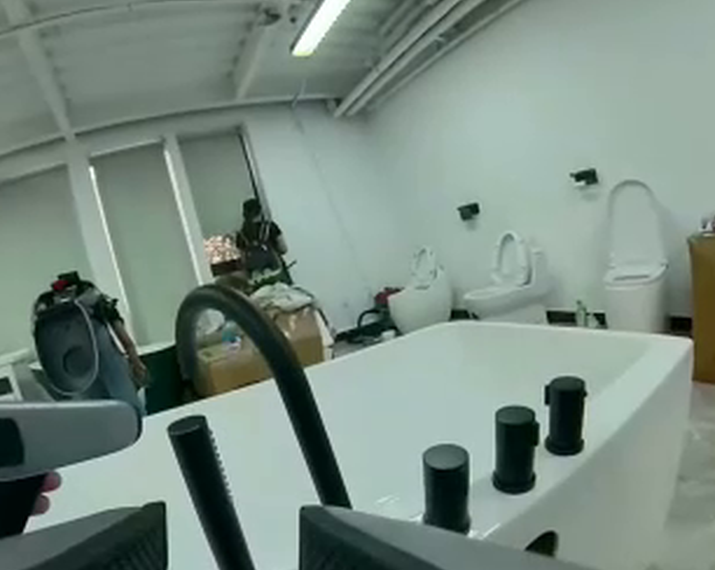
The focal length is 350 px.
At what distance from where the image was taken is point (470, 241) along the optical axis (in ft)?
13.449

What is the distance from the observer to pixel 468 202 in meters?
4.000

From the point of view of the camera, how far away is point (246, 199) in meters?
4.110

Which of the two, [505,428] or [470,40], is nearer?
[505,428]

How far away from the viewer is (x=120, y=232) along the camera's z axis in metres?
3.281

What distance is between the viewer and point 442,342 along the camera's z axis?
1.142m

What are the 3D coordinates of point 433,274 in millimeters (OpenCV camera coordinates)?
(852, -120, 4185)

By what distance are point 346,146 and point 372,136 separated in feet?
1.388

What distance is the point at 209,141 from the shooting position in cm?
391.0

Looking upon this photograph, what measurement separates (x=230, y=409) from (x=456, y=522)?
2.210 feet

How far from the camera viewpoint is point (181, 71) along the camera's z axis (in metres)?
3.087

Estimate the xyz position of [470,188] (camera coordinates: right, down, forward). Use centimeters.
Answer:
(122.1, -101.4, 392.4)

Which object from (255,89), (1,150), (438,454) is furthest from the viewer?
(255,89)

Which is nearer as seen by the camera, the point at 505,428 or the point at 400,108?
the point at 505,428

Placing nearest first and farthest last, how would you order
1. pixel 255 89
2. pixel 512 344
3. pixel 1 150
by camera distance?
1. pixel 512 344
2. pixel 1 150
3. pixel 255 89

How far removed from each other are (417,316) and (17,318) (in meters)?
4.469

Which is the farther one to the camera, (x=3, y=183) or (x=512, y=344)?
(x=3, y=183)

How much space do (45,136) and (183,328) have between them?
158.98 inches

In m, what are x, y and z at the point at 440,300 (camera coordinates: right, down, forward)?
(0.923, 0.160, 4.134)

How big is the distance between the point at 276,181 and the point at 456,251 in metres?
2.242

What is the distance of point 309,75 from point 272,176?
134.7 cm

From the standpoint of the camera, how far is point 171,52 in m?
2.750

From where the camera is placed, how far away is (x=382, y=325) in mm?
4441
